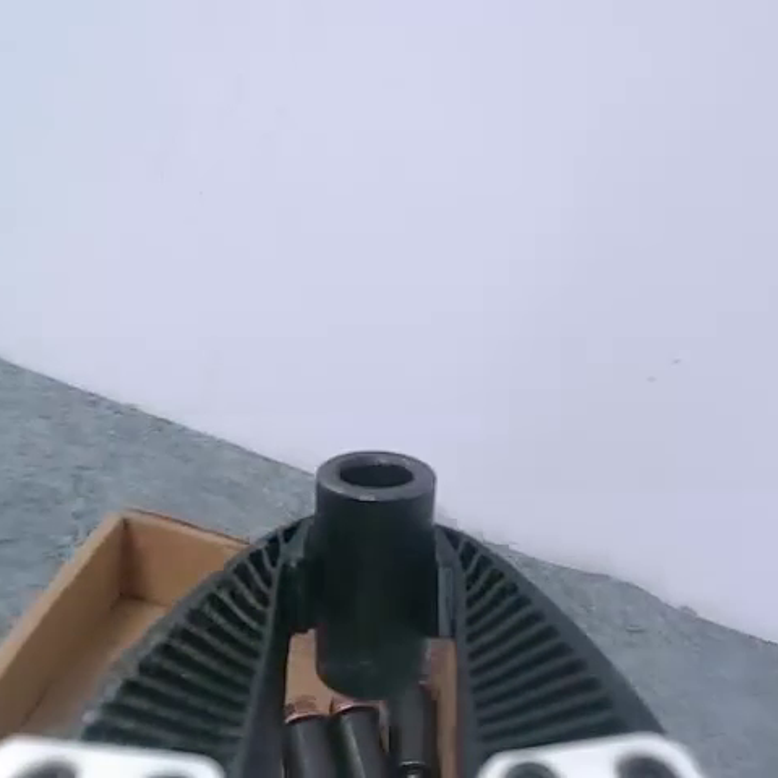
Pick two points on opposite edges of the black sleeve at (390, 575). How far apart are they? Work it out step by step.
Physical span ≈ 2.0 cm
Edge pixels: (313, 575), (436, 575)
Apparent span = 436 - 313 = 123 px
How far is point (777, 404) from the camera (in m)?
0.392
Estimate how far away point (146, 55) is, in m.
0.367
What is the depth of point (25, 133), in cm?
38.8
